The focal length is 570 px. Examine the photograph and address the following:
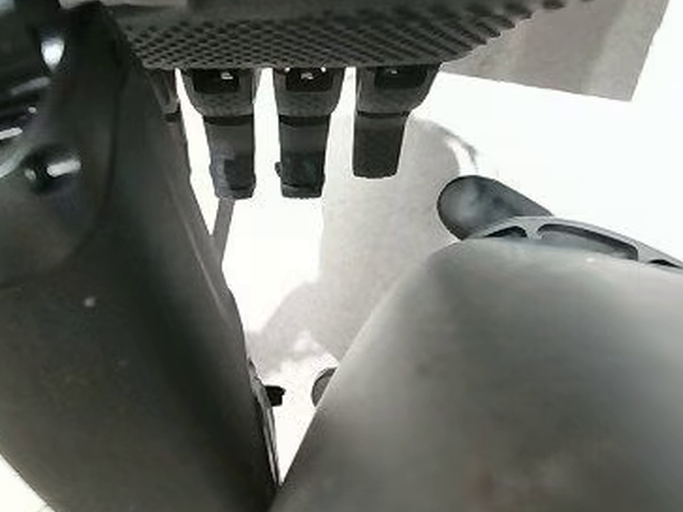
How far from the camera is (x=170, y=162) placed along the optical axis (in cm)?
6.1

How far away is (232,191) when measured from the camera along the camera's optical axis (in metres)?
0.186

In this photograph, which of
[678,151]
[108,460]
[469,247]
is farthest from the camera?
[678,151]

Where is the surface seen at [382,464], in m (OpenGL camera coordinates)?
(0.005, -0.028, -0.077)

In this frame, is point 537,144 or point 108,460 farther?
point 537,144

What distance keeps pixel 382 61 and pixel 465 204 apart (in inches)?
20.95

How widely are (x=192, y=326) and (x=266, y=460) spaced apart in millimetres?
32

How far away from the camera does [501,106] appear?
0.669m

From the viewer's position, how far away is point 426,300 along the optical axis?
11.7cm

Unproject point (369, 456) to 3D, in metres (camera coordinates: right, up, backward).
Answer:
(0.004, -0.028, -0.079)

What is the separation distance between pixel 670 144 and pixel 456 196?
21.6cm

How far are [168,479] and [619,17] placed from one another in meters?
0.700

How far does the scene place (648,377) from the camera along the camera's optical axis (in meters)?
0.080

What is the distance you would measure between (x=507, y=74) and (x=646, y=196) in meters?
0.191

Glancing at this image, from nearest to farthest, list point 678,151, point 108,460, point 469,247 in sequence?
1. point 108,460
2. point 469,247
3. point 678,151

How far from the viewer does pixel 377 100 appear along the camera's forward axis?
0.154 metres

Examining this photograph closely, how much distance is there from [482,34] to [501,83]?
0.614 meters

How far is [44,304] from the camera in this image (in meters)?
0.049

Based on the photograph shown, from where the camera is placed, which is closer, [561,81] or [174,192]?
[174,192]

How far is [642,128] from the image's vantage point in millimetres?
653

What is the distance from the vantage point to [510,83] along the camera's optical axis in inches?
26.20

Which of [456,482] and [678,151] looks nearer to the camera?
[456,482]

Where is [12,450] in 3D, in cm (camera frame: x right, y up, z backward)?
(-3.9, -2.3, -6.2)
